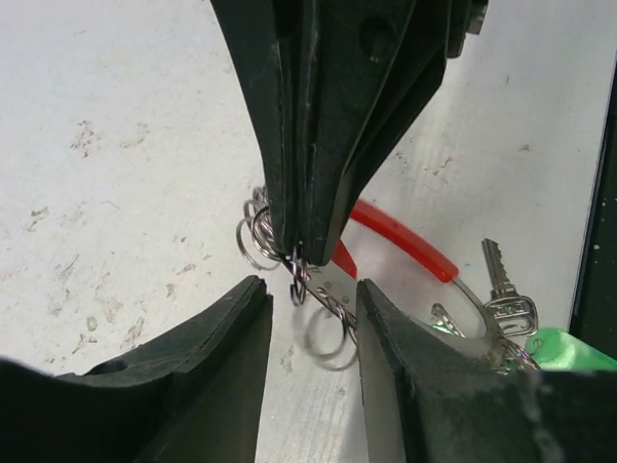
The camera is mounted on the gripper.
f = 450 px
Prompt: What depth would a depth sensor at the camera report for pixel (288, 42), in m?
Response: 0.104

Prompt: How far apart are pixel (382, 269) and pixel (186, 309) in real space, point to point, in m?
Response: 0.118

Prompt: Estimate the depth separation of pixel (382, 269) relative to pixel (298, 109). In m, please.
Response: 0.127

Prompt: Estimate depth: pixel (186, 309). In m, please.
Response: 0.266

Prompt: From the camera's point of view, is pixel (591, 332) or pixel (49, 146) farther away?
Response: pixel (49, 146)

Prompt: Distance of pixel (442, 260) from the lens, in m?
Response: 0.232

